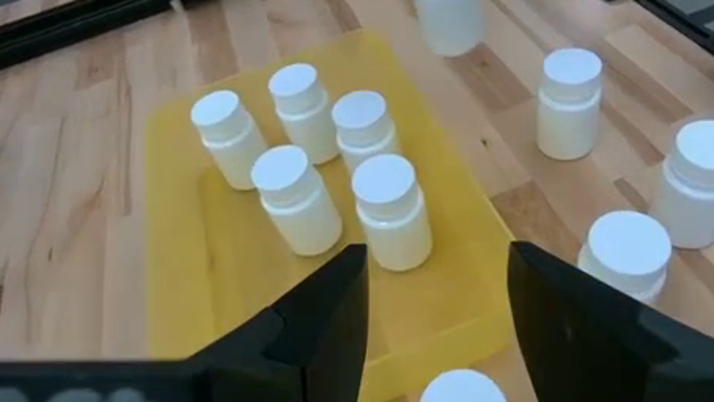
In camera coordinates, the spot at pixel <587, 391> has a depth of 0.070 m.
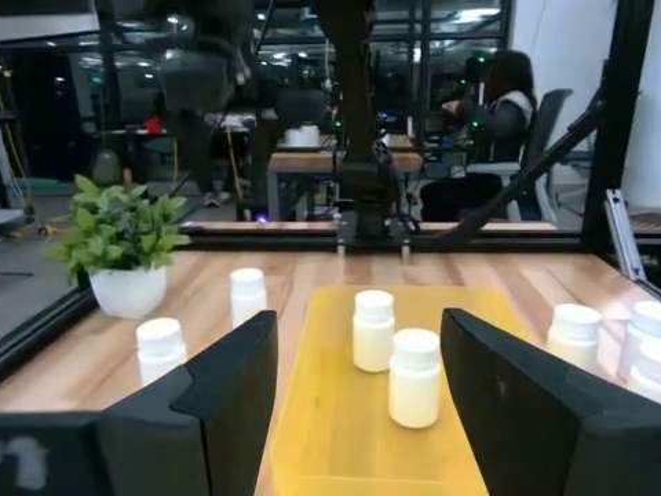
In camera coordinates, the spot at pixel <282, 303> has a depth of 0.575 m.
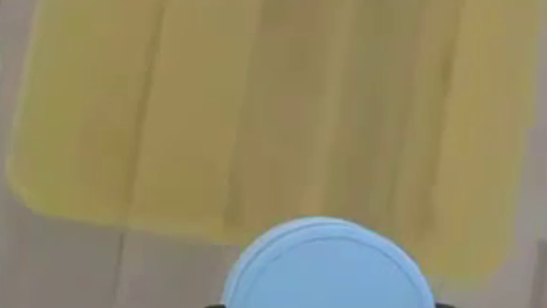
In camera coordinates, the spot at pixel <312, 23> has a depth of 0.298 m.
